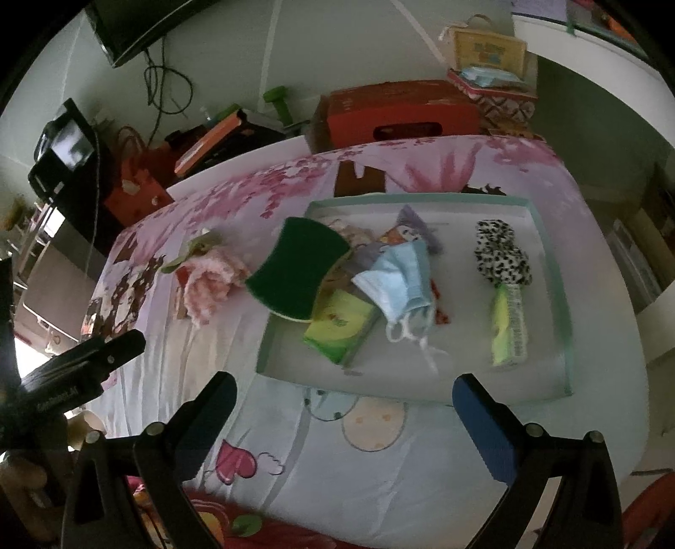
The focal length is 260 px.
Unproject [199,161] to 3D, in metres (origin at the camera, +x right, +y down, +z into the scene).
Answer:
(-0.333, -0.319, 0.478)

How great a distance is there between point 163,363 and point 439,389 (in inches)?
13.77

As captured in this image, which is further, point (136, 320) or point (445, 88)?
point (445, 88)

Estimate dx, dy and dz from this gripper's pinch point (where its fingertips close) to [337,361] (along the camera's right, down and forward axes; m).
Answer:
(-0.005, 0.019, 0.094)

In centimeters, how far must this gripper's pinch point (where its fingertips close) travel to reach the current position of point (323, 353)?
10.1

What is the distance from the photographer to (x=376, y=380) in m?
0.226

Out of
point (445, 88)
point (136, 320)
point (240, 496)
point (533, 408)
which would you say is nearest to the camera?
point (533, 408)

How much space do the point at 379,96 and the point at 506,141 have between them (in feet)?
1.010

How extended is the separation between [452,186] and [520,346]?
9.92 inches

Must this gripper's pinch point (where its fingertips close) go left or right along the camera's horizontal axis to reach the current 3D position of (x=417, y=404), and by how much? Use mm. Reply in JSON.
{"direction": "right", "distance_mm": 64}

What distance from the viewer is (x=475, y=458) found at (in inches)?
6.58

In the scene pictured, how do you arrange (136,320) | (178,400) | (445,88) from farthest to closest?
(445,88), (136,320), (178,400)

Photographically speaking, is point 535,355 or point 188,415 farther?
point 535,355

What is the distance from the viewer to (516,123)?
42.1 cm

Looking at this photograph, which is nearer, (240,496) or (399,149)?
(240,496)

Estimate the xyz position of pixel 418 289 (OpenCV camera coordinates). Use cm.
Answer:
(5.8, -0.7, 19.1)

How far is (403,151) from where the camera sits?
0.385 m

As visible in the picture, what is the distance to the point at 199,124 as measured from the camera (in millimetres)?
613

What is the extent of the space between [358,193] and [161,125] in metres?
0.819

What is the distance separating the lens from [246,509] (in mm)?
185

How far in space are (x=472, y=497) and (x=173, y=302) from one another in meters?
0.455

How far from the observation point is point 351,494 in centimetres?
17.9

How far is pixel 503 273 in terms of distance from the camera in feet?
0.635

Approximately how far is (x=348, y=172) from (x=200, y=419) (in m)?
0.405

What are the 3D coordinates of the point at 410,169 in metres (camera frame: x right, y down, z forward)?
(0.105, -0.198, 0.356)

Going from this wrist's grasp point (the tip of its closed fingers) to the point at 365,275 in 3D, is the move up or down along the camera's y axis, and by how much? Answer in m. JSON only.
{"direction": "up", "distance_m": 0.056}

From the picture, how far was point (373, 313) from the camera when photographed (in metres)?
0.240
